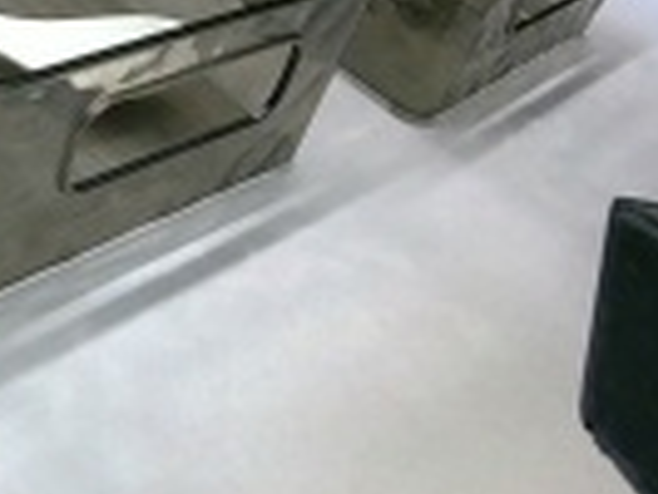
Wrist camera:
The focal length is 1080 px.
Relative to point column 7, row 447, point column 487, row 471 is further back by 2.1 inches.
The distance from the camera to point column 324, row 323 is 12.4 inches.
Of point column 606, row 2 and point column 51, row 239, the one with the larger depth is point column 606, row 2.
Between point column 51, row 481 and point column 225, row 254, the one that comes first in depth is point column 51, row 481.
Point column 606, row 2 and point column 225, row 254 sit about 11.9 inches from each other.
